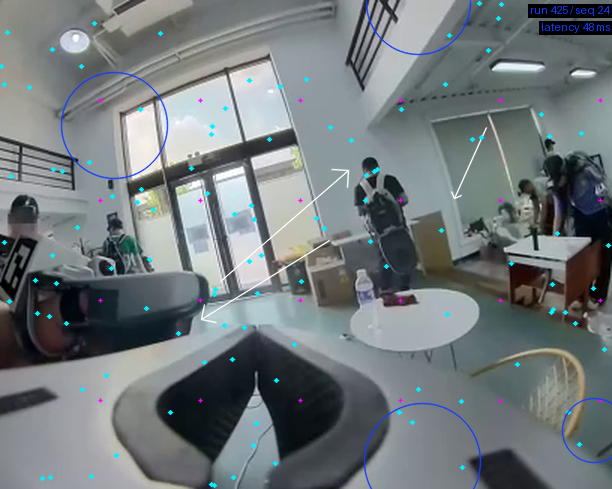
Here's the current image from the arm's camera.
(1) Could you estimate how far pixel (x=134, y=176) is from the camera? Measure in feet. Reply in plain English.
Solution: Depth: 11.0 ft.
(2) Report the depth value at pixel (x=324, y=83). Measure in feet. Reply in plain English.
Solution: I'd say 10.8 ft.
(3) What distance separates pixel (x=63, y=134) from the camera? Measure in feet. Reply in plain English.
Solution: Roughly 8.6 ft.
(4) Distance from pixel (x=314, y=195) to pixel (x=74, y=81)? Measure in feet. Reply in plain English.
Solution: ~18.9 ft
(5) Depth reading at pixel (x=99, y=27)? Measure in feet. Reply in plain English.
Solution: Roughly 5.7 ft.
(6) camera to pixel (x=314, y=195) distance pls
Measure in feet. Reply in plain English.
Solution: Around 11.4 ft.
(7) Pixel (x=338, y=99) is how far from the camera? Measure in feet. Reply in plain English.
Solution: About 10.9 ft.
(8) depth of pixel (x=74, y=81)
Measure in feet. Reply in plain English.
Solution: Pixel (x=74, y=81) sits about 8.2 ft away.
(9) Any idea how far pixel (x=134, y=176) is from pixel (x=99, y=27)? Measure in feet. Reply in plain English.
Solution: Just about 9.5 ft.
